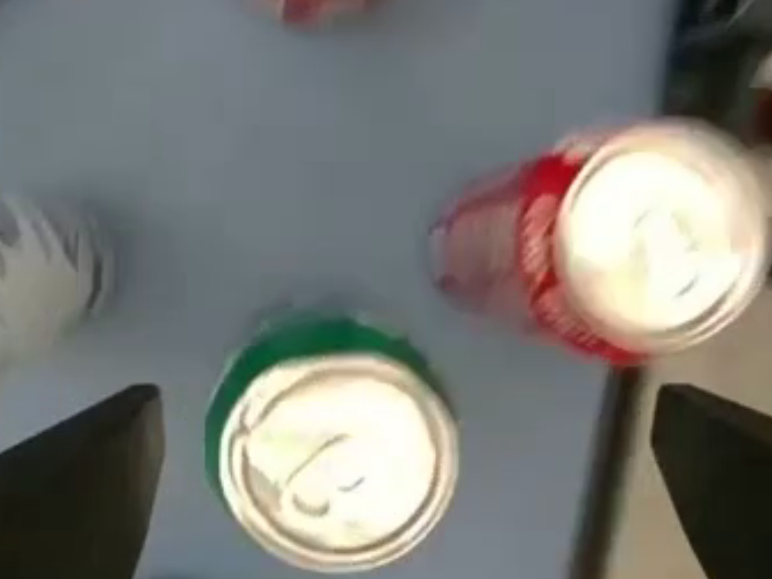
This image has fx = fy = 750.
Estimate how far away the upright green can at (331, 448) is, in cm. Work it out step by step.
Actual span ≈ 6.1 cm
Edges: (331, 317), (331, 573)
Span in the image = 573 - 317 = 256 px
Depth = focal length · actual span / span in the image = 750 · 6.1 / 256 = 17.9 cm
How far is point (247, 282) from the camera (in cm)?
29.3
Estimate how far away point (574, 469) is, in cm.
31.4
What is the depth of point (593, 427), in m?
0.315
